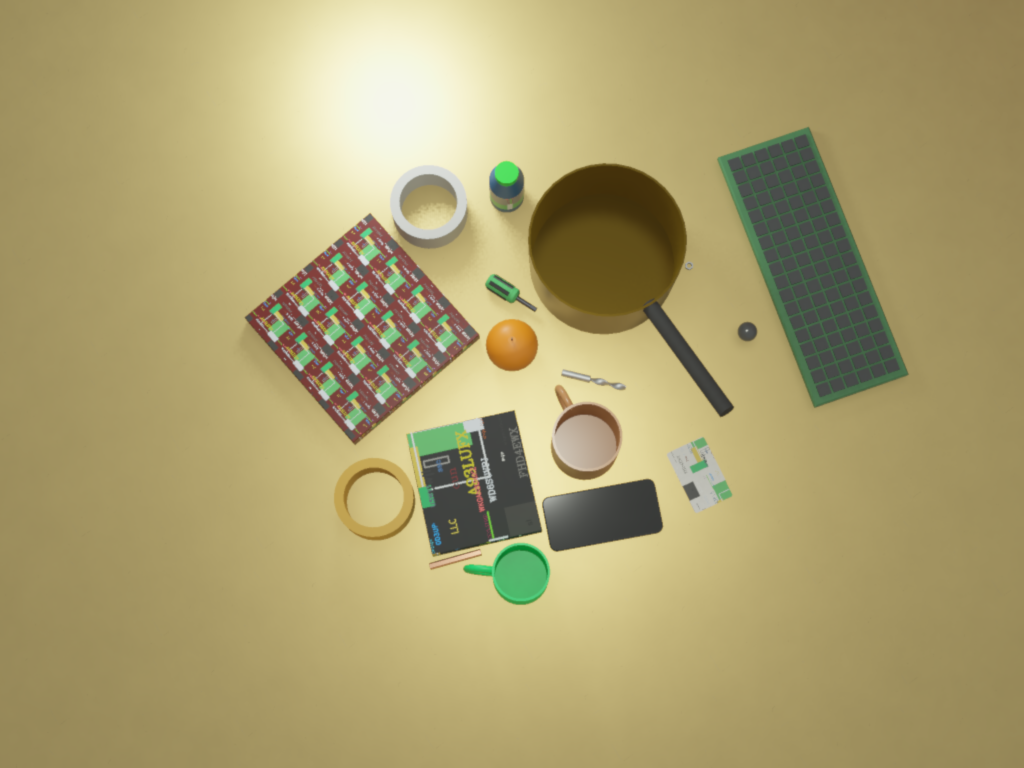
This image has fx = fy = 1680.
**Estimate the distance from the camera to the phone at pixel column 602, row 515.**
2.15 m

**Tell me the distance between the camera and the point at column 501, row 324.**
2.15 m

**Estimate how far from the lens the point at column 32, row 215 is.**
2.24 m

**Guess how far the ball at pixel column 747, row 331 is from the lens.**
2.18 m

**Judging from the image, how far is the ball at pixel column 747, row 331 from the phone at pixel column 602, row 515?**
0.30 m

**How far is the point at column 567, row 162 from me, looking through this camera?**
2.25 m

